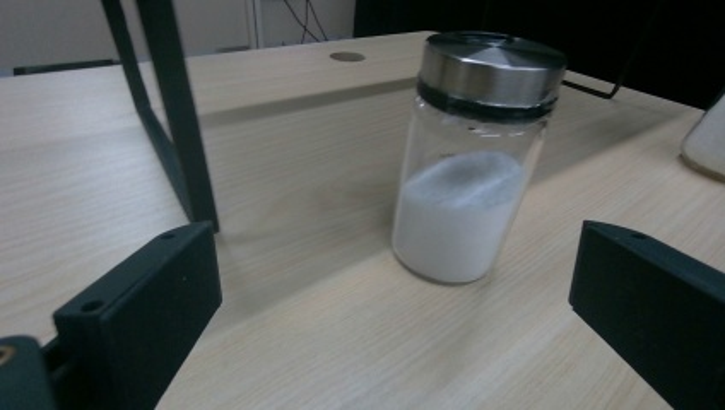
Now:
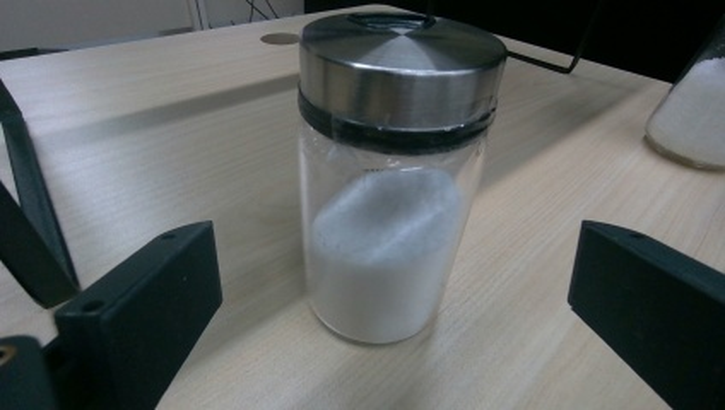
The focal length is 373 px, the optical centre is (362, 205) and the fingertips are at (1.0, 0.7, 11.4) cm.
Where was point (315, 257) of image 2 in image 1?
[410, 204]
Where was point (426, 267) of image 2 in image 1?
[496, 216]
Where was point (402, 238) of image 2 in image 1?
[480, 193]
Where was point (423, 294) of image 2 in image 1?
[490, 241]
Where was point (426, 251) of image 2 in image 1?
[498, 203]
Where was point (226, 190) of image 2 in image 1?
[316, 170]
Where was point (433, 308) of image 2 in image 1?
[493, 260]
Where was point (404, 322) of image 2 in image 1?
[472, 265]
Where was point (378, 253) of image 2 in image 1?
[462, 201]
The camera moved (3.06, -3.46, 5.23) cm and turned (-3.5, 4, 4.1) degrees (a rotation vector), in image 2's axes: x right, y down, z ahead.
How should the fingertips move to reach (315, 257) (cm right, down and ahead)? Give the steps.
Match in image 1: (410, 204)
Lens distortion: small
Without the rotation = (410, 204) rotated by (3.5, -4, -4.1) degrees = (383, 179)
Parallax in y = 179 − 257 = -78 px
Pixels from centre = 179 − 205 = -26 px
Depth = (focal length × move down − pixels from centre × move ahead) ÷ parallax = (373 × (-3.46) − (-26) × 5.23) ÷ (-78) = (-1290.58 − (-135.98)) ÷ (-78) = -1154.6 ÷ (-78) = 14.8 cm
Right of the camera = (x − centre x) × depth ÷ focal length = (315 − 362) × 14.8 ÷ 373 = -1.9 cm
Down from the camera = (y − centre y) × depth ÷ focal length = (257 − 205) × 14.8 ÷ 373 = 2.1 cm
From the fingertips = (right, down, depth) − fingertips = (-1.9, 2.1, 14.8) − (1.0, 0.7, 11.4) = (-2.9, 1.4, 3.4) cm
Between the fingers? no
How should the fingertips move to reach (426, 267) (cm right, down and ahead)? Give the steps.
Match in image 1: (496, 216)
Lens distortion: small
Without the rotation = (496, 216) rotated by (3.5, -4, -4.1) degrees = (467, 185)
Parallax in y = 185 − 267 = -82 px
Pixels from centre = 185 − 205 = -20 px
Depth = (focal length × move down − pixels from centre × move ahead) ÷ parallax = (373 × (-3.46) − (-20) × 5.23) ÷ (-82) = (-1290.58 − (-104.6)) ÷ (-82) = -1185.98 ÷ (-82) = 14.5 cm
Right of the camera = (x − centre x) × depth ÷ focal length = (426 − 362) × 14.5 ÷ 373 = 2.5 cm
Down from the camera = (y − centre y) × depth ÷ focal length = (267 − 205) × 14.5 ÷ 373 = 2.4 cm
From the fingertips = (right, down, depth) − fingertips = (2.5, 2.4, 14.5) − (1.0, 0.7, 11.4) = (1.5, 1.7, 3.1) cm
Between the fingers? no
